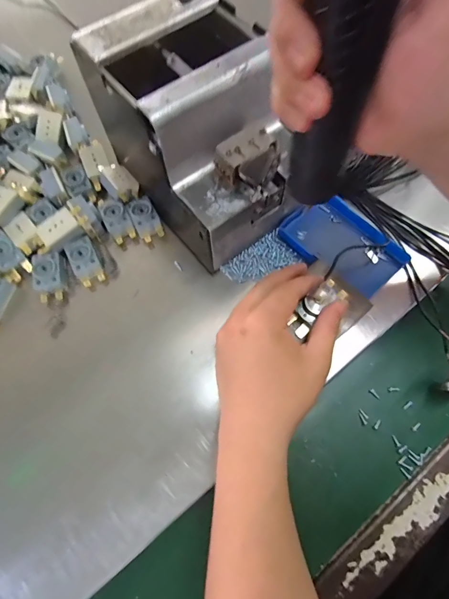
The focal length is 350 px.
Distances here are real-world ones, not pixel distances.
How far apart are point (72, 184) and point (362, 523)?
0.43 metres

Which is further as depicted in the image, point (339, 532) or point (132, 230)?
point (132, 230)

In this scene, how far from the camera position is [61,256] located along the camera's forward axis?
14.07 inches

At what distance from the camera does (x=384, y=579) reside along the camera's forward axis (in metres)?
0.27

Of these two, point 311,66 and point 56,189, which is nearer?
point 311,66

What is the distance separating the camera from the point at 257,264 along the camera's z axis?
0.35 meters

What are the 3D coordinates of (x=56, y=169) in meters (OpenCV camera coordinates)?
(-0.186, -0.144, 0.388)

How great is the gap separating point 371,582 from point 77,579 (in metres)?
0.22

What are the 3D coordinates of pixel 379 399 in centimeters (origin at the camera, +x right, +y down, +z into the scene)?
(14.3, 9.2, 32.4)

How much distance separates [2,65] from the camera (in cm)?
44.9

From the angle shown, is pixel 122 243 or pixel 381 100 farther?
pixel 122 243

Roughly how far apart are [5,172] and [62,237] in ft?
0.38

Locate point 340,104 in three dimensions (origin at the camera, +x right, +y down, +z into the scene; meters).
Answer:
(0.057, -0.095, 0.171)

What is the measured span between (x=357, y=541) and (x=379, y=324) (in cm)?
18.6

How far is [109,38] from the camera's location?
0.897 feet

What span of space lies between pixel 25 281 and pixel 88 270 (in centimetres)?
7.7

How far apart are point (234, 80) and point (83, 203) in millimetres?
195

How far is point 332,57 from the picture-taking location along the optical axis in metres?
0.15

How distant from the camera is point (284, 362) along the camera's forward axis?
9.97 inches

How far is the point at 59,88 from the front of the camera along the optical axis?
0.43 metres

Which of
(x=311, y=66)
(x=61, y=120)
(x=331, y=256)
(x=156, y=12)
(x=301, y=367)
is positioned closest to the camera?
(x=311, y=66)

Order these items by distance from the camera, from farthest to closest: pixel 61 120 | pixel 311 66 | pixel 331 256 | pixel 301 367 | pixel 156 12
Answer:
pixel 61 120 → pixel 331 256 → pixel 156 12 → pixel 301 367 → pixel 311 66

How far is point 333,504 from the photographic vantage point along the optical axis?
0.969ft
